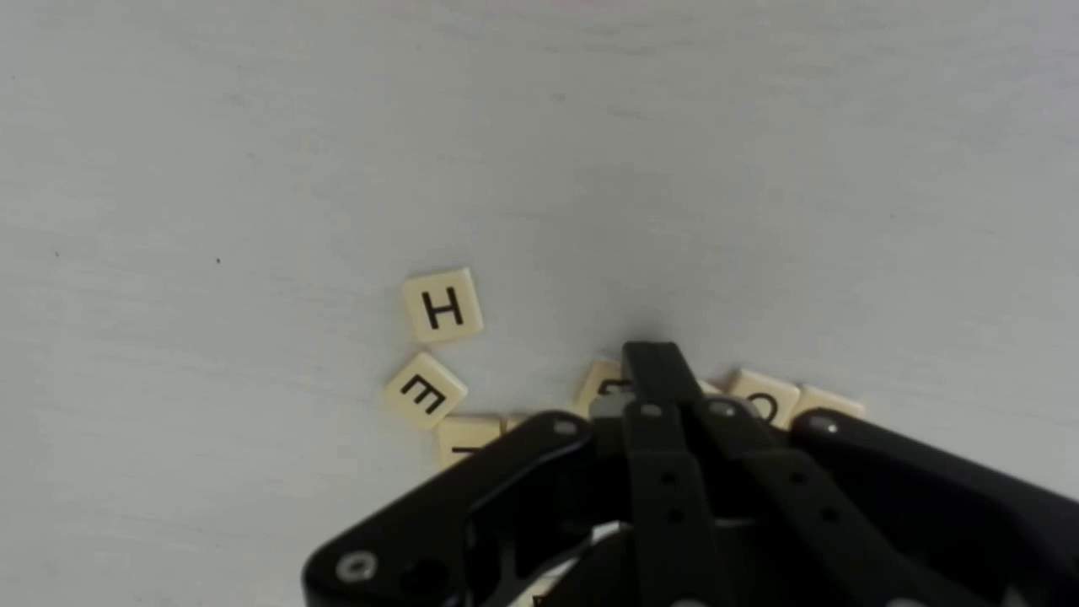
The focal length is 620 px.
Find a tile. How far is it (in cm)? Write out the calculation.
Pixel: (440, 293)
Edges: (408, 315), (477, 298)
Size in the image = sqrt((477 - 408)^2 + (315 - 298)^2) = 71 px
True size ≈ 2.0 cm
Depth = focal length * true size / size in the image = 620 * 2.0 / 71 = 17.5 cm
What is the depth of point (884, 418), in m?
0.179
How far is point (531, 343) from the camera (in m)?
0.175
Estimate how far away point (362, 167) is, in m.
0.158
